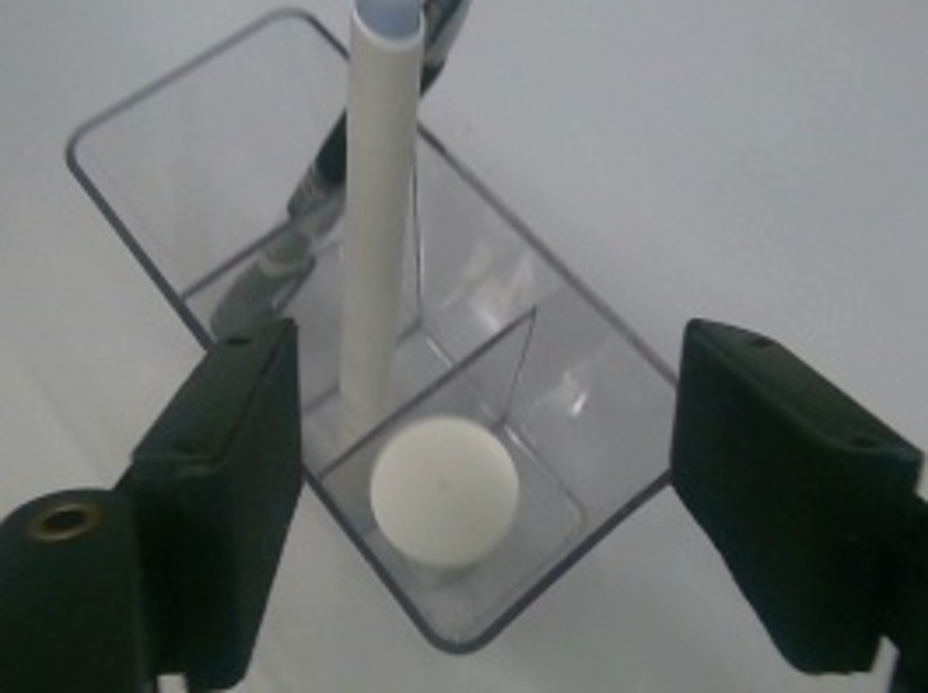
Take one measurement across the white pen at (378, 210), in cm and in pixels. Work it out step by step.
Actual span ~ 1.2 cm
Edges: (346, 207), (409, 213)
Span in pixels = sqrt((409 - 346)**2 + (213 - 207)**2) = 63 px
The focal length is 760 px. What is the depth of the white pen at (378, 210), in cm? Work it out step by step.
Distance = focal length * actual span / span in pixels = 760 * 1.2 / 63 = 14.5 cm
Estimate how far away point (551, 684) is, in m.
0.207
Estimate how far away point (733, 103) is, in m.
0.284
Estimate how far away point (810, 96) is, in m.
0.285
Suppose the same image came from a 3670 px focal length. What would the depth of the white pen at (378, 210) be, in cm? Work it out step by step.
Distance = focal length * actual span / span in pixels = 3670 * 1.2 / 63 = 69.9 cm
